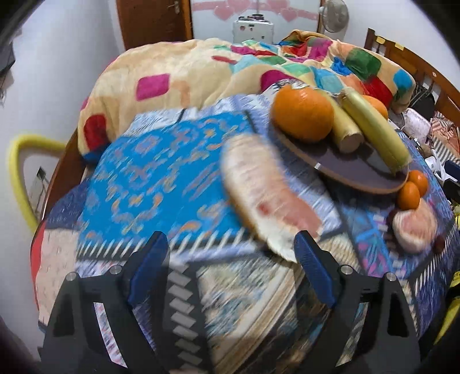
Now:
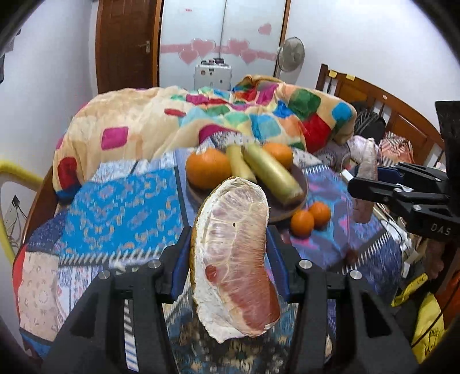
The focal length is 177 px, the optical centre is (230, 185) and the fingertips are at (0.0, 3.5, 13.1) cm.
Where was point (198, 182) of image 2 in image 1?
[296, 129]
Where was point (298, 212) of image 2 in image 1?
[407, 182]
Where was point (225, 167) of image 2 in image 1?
[330, 113]
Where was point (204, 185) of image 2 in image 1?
[303, 134]
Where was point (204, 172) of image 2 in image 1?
[309, 113]
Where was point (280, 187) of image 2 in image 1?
[396, 149]
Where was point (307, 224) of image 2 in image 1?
[416, 198]
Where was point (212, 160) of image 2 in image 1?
[316, 99]
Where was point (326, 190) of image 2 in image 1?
[415, 160]
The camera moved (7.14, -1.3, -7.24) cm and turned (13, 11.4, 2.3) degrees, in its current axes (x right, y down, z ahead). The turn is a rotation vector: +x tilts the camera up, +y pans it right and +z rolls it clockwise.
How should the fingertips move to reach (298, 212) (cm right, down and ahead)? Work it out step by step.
Same point in image 1: (407, 182)
Lens distortion: too large to triangulate
Depth by eye ~ 21.7 cm
Right of the camera ~ 8.9 cm
Down from the camera ~ 3.5 cm
Offset = (right, down, depth) - fingertips = (8.9, 3.5, 21.7) - (0.0, 3.5, 13.1) = (8.9, 0.0, 8.6) cm
Would the fingertips close on that exact spot? no
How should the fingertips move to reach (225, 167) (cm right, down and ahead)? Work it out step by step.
Same point in image 1: (330, 113)
Lens distortion: too large to triangulate
Depth by eye ~ 24.4 cm
Right of the camera = (x - centre x) * depth / focal length = (225 - 230) * 24.4 / 177 = -0.7 cm
Down from the camera = (y - centre y) * depth / focal length = (167 - 185) * 24.4 / 177 = -2.5 cm
Offset = (right, down, depth) - fingertips = (-0.7, -2.5, 24.4) - (0.0, 3.5, 13.1) = (-0.7, -6.0, 11.3) cm
Would the fingertips close on that exact spot? no
